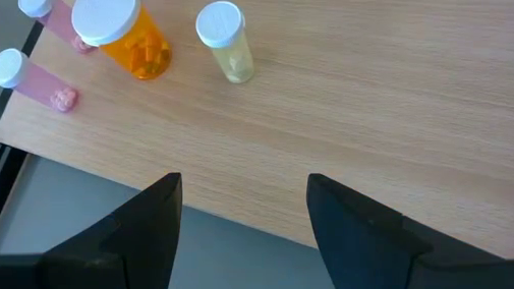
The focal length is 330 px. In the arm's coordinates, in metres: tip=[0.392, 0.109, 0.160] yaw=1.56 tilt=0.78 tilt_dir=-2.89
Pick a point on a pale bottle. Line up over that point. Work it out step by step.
Pale bottle: at (223, 30)
Going straight down, the gripper lands at: (276, 224)
Offset right in the image ≈ -0.015 m
Offset up in the image ≈ 0.095 m
Image right, in the arm's axes = (cos(yaw), sin(yaw)) = (cos(1.56), sin(1.56)) = (0.011, 1.000)
Image up, in the arm's axes = (-sin(yaw), cos(yaw)) = (-1.000, 0.011)
Move = offset right × image right + offset up × image up = -0.015 × (0.011, 1.000) + 0.095 × (-1.000, 0.011) = (-0.095, -0.014) m
Goal = tip + move = (0.392, 0.109) + (-0.095, -0.014) = (0.297, 0.095) m
Distance to move = √((-0.095)² + (-0.014)²) = 0.096 m
Lined up to begin with (within 0.02 m)? 0.096 ≥ 0.02, so no
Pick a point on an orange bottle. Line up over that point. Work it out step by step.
Orange bottle: at (116, 18)
Going straight down, the gripper lands at: (276, 224)
Offset right in the image ≈ -0.079 m
Offset up in the image ≈ 0.112 m
Image right, in the arm's axes = (cos(yaw), sin(yaw)) = (cos(1.56), sin(1.56)) = (0.011, 1.000)
Image up, in the arm's axes = (-sin(yaw), cos(yaw)) = (-1.000, 0.011)
Move = offset right × image right + offset up × image up = -0.079 × (0.011, 1.000) + 0.112 × (-1.000, 0.011) = (-0.113, -0.078) m
Goal = tip + move = (0.392, 0.109) + (-0.113, -0.078) = (0.279, 0.031) m
Distance to move = √((-0.113)² + (-0.078)²) = 0.137 m
Lined up to begin with (within 0.02 m)? 0.137 ≥ 0.02, so no
